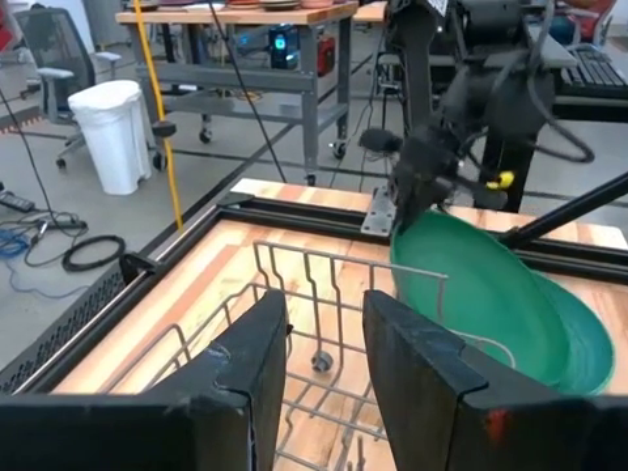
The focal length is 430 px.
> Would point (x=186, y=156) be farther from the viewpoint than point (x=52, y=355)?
yes
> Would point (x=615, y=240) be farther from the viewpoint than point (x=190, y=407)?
yes
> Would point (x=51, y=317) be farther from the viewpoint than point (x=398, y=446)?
yes
